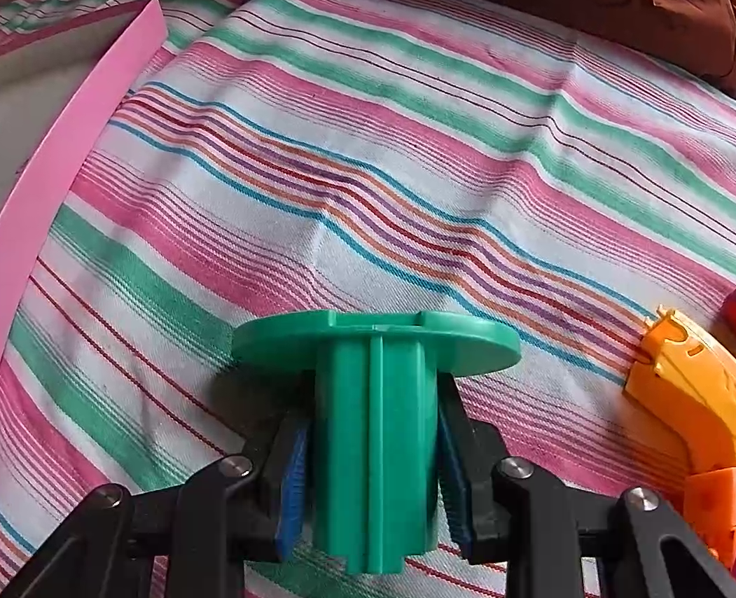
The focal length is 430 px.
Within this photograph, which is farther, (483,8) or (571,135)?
(483,8)

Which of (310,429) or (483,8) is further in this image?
(483,8)

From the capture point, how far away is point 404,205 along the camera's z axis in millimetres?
153

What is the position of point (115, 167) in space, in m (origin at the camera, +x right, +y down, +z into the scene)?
(-0.109, -0.055, 0.156)

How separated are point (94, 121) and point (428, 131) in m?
0.155

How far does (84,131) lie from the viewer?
0.152m

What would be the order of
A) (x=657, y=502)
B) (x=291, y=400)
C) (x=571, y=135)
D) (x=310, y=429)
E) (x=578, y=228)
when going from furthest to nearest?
(x=571, y=135) → (x=578, y=228) → (x=291, y=400) → (x=310, y=429) → (x=657, y=502)

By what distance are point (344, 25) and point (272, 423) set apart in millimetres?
220

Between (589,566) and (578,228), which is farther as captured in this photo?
(578,228)

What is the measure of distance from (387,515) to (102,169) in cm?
17.2

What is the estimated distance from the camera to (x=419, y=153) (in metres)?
0.165

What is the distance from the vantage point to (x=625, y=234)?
153 millimetres

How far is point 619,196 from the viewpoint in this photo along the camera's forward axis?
0.532 feet

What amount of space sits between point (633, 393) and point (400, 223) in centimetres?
10.2

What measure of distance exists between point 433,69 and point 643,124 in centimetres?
12.0

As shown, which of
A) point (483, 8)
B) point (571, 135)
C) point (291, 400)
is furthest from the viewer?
point (483, 8)

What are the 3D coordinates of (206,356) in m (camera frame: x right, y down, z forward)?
(-0.049, 0.018, 0.123)

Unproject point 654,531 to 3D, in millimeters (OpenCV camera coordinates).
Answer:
(50, 43, 56)

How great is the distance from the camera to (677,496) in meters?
0.106

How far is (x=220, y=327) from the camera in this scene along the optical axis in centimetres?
12.8

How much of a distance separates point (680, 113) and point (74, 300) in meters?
0.325

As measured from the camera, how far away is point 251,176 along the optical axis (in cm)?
15.8

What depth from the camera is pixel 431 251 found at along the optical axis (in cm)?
14.4
